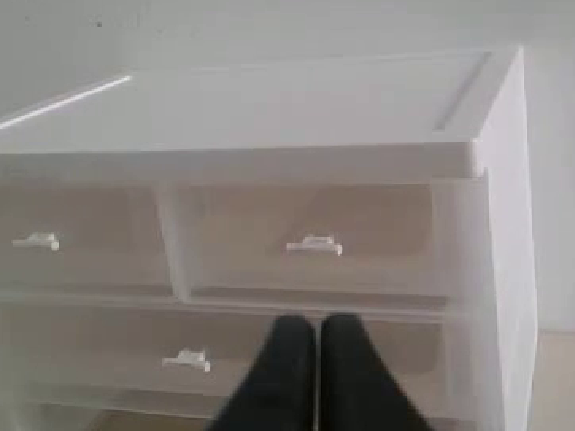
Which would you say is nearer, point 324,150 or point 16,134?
point 324,150

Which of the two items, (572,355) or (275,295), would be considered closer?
(275,295)

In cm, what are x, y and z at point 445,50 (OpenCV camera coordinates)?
(12.1, -12.6, 58.6)

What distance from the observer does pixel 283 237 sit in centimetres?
42.7

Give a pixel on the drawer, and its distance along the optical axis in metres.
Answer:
(45, 236), 0.480 metres

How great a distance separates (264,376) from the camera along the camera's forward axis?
0.097 meters

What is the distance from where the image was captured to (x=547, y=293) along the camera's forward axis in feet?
2.079

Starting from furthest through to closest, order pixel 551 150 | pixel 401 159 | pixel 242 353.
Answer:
pixel 551 150
pixel 242 353
pixel 401 159

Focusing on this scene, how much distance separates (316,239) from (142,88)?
265 millimetres

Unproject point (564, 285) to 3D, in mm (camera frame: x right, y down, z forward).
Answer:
(223, 56, 625)

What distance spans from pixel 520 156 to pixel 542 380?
0.173 m

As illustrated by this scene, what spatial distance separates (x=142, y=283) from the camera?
1.546ft

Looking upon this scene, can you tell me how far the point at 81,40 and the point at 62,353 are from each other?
0.318 meters

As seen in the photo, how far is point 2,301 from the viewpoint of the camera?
1.675 feet

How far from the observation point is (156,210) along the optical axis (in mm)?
445

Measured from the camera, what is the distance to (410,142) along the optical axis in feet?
1.206

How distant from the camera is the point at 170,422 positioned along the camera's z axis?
0.592 m

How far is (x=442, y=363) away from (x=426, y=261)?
2.30 inches
